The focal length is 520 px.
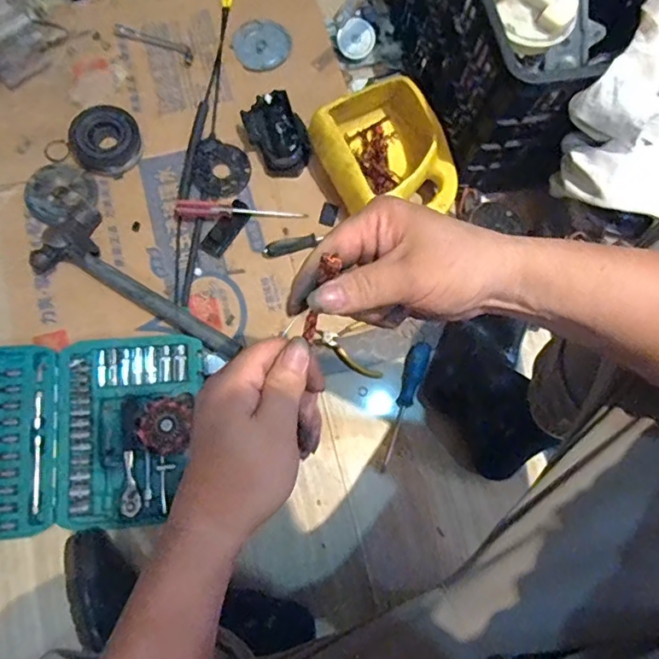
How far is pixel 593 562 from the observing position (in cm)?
36.4

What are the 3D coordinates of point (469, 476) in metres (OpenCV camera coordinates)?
(0.202, 0.213, 0.747)

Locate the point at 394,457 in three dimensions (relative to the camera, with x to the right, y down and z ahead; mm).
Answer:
(95, 186, 748)

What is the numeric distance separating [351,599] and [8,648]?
439 millimetres

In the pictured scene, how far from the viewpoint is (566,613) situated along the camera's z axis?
353mm

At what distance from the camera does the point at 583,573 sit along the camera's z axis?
0.362 m

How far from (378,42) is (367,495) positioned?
0.778 m

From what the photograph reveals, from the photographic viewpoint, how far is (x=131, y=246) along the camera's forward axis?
31.47 inches

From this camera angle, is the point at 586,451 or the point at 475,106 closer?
the point at 586,451

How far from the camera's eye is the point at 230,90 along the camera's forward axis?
0.876 metres

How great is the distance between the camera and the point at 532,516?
15.35 inches

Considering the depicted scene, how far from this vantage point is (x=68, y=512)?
0.681 meters

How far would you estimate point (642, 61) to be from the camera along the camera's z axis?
615 millimetres

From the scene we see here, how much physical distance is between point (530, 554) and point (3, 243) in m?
0.819

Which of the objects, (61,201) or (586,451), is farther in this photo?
(61,201)

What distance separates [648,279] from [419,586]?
56.4 cm

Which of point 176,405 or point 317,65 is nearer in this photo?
point 176,405

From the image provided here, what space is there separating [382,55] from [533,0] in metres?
0.307

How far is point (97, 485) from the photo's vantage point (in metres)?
0.694

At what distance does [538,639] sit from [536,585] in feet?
0.110

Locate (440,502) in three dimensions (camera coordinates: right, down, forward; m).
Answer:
(0.158, 0.247, 0.738)

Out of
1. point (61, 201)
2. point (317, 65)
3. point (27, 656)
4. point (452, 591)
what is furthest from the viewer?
point (317, 65)

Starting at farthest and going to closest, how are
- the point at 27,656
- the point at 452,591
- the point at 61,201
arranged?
the point at 61,201, the point at 27,656, the point at 452,591
